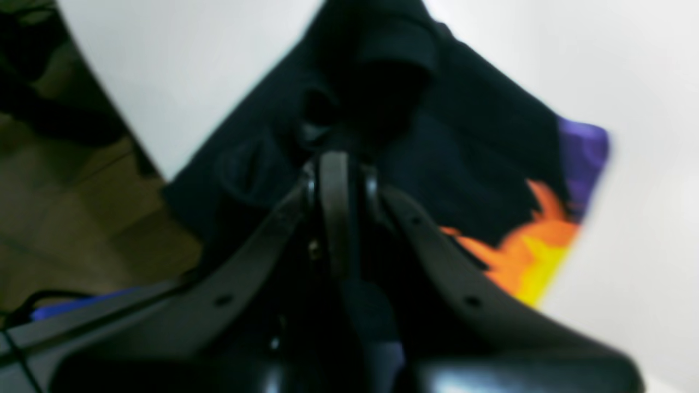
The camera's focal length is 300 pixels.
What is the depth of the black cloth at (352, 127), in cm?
16.9
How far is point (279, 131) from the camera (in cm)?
16.3
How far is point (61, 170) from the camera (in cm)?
87.0
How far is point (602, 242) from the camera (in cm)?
21.4
